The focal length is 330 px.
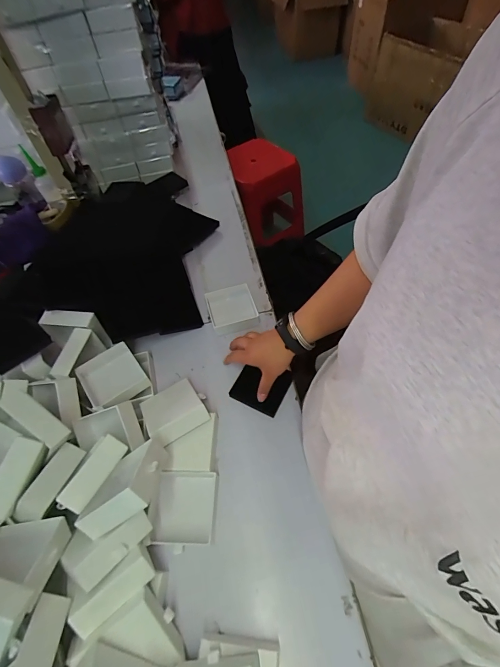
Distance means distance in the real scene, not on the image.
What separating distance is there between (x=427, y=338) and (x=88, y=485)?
1.327 feet

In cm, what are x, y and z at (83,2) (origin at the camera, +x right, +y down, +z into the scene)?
(-28.8, -57.2, 57.7)

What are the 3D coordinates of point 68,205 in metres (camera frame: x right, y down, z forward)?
(-0.440, -0.309, 0.808)

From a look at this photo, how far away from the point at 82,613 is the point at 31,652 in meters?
0.052

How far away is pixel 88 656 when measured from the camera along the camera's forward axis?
339mm

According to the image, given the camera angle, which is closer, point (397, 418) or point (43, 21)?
point (397, 418)

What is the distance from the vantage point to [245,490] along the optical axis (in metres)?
0.511

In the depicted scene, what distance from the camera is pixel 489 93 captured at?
0.623ft

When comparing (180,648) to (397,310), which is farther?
(180,648)

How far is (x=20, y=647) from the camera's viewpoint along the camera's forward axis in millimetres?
303

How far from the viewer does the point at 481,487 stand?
160 millimetres

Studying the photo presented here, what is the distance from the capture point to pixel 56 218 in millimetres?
800

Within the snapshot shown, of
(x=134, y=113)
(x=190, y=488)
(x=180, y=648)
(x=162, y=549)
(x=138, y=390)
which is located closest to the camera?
(x=180, y=648)

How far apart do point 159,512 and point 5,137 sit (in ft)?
2.963

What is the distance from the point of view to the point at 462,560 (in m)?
0.164

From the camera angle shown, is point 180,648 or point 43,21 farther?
point 43,21

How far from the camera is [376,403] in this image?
0.226 m

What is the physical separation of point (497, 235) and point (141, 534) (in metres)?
0.456

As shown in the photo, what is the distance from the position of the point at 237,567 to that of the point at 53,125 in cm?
86.3

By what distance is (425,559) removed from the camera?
18.6 centimetres

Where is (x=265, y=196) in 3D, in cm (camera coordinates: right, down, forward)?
(7.2, -62.8, 152.7)

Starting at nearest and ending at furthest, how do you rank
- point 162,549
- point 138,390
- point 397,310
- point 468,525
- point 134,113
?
point 468,525 < point 397,310 < point 162,549 < point 138,390 < point 134,113

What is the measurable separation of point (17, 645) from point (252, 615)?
24.9 cm
